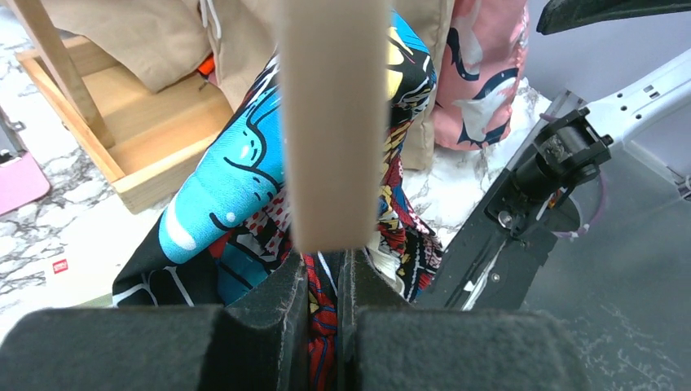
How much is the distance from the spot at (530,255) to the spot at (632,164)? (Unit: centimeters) About 36.4 cm.
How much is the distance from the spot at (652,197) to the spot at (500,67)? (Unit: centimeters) About 44.7 cm.
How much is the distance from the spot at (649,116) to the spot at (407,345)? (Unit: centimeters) About 53.3 cm.
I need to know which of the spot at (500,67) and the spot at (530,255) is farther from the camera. The spot at (530,255) is deeper.
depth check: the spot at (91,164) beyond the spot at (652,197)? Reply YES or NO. NO
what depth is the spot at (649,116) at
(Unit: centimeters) About 41.5 cm from the camera.
